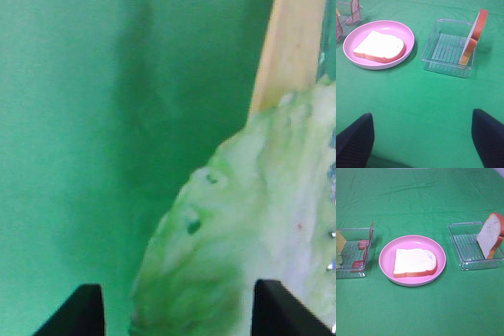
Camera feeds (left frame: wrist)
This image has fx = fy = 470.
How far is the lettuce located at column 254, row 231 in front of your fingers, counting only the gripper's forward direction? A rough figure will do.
1 cm
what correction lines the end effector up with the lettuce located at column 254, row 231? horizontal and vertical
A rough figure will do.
right by 2 cm, then up by 2 cm
